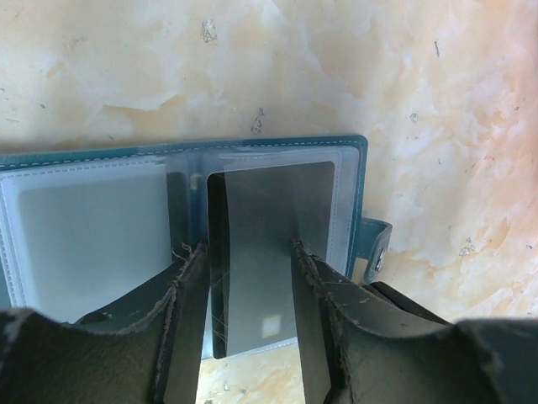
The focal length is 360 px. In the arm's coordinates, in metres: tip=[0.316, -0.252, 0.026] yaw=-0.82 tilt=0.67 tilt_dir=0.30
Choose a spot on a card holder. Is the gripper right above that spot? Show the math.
Card holder: at (71, 223)
Where the gripper would land: (249, 249)
Error right in the image ≈ -0.065 m
Error up in the image ≈ 0.017 m
Image right, in the arm's axes = (cos(yaw), sin(yaw)) = (cos(-0.82), sin(-0.82)) = (0.682, -0.731)
Image up, in the arm's axes = (-sin(yaw), cos(yaw)) = (0.731, 0.682)
Move = error right × image right + error up × image up = -0.065 × (0.682, -0.731) + 0.017 × (0.731, 0.682) = (-0.032, 0.059) m
Goal = tip + move = (0.316, -0.252) + (-0.032, 0.059) = (0.284, -0.193) m
Length of the move = √((-0.032)² + 0.059²) = 0.067 m
Lined up (within 0.02 m)? 0.067 ≥ 0.02, so no
